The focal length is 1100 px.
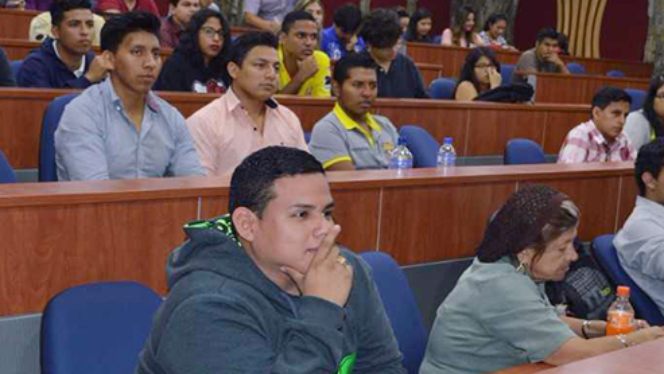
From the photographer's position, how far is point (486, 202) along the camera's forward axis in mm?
4482

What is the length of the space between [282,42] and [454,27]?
1026 cm

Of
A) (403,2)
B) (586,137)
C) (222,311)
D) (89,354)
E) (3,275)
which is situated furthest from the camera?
(403,2)

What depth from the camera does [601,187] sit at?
5047 millimetres

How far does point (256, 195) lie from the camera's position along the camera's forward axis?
84.4 inches

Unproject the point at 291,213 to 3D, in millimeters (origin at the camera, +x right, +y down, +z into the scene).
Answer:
(-78, 51, 2118)

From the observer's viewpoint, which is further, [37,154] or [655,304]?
[37,154]

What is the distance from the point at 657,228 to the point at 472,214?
2.46ft

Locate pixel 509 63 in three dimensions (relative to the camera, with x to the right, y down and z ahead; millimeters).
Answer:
(2141, -1483, 13212)

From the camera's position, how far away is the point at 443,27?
16.8 m

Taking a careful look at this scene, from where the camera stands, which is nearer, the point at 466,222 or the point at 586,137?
the point at 466,222

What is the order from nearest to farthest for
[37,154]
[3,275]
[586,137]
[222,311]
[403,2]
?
[222,311]
[3,275]
[37,154]
[586,137]
[403,2]

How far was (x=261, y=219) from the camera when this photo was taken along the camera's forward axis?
2131mm

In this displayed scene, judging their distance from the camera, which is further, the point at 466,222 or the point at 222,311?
the point at 466,222

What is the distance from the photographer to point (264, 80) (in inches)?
179

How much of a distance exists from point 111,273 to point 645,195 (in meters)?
2.15

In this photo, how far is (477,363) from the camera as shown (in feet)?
9.50

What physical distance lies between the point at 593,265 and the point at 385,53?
343 centimetres

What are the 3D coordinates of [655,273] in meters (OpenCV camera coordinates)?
(1.17, 0.31, 3.94)

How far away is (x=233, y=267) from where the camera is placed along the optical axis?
2.05 m

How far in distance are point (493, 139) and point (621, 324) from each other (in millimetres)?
3924

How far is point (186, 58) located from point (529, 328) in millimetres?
3650

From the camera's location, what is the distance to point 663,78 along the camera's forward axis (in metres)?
6.38
